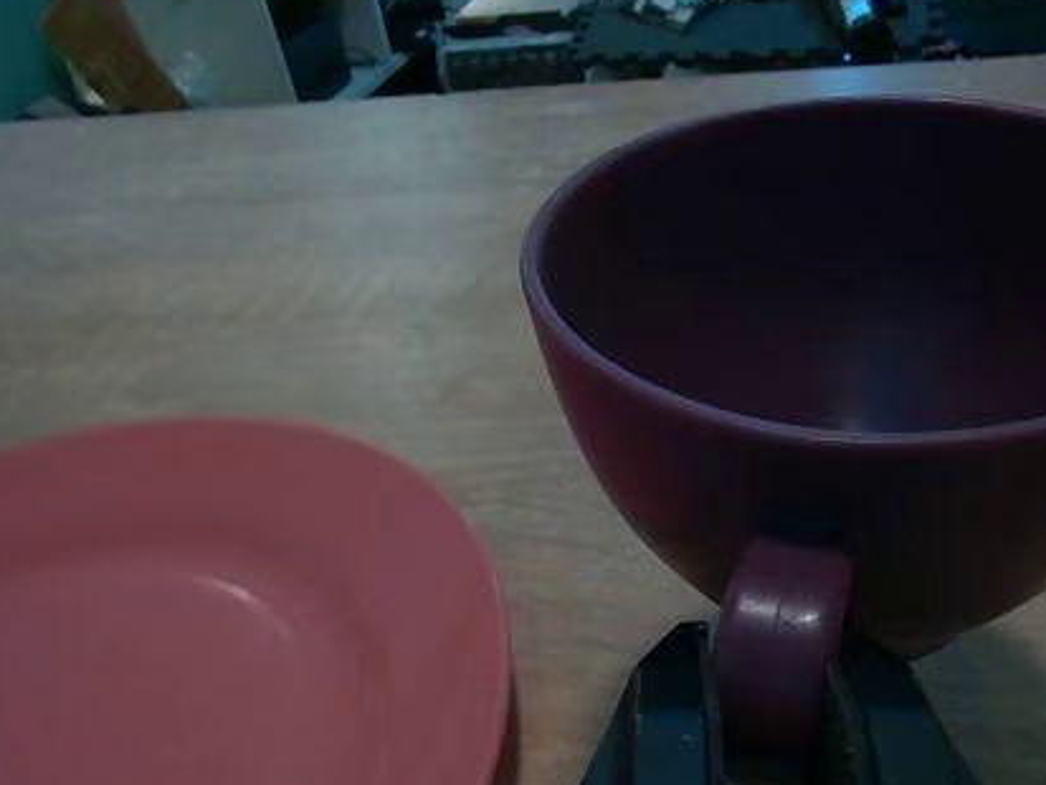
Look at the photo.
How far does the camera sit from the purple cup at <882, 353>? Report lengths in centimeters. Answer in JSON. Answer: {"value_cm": 17.0}
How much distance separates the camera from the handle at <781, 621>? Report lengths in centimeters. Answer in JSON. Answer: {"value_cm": 9.4}
